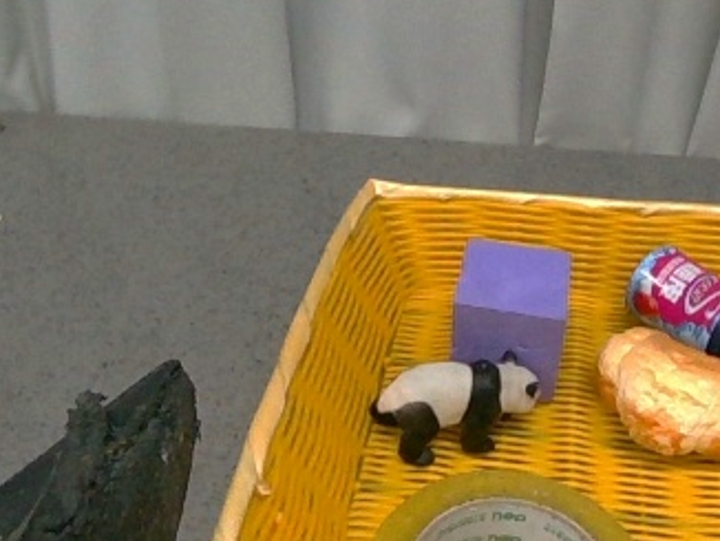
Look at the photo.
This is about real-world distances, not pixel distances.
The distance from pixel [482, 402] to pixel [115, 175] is 15.2 inches.
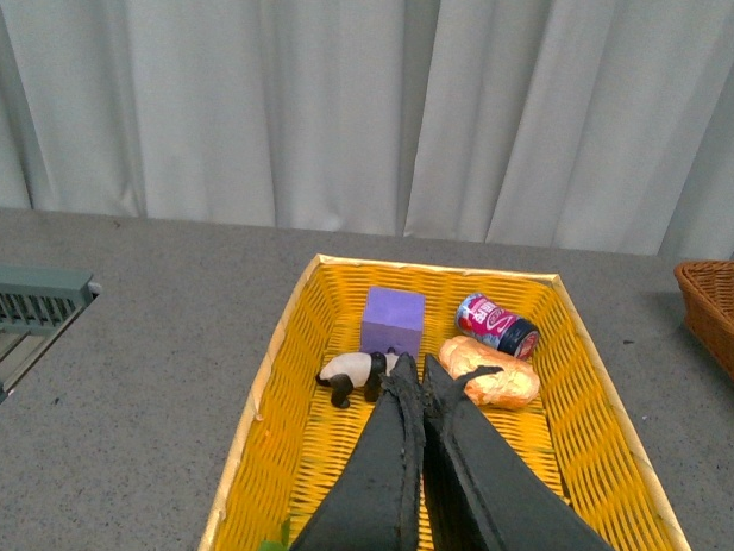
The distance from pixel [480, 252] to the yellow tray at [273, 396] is 17.0 inches.
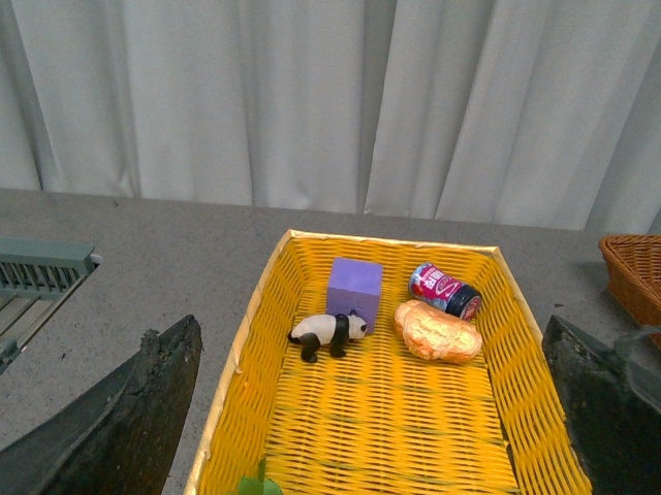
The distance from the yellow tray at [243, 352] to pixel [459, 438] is 8.4 inches.
